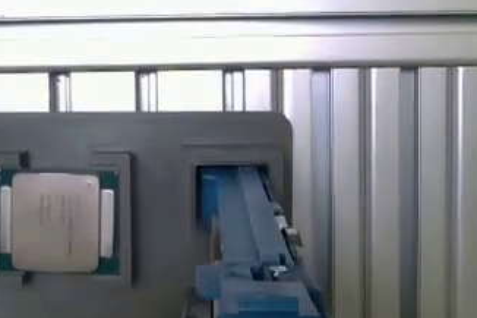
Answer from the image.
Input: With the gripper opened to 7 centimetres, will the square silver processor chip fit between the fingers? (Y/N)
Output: Y
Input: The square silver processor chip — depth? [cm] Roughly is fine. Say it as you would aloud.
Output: twenty-four centimetres
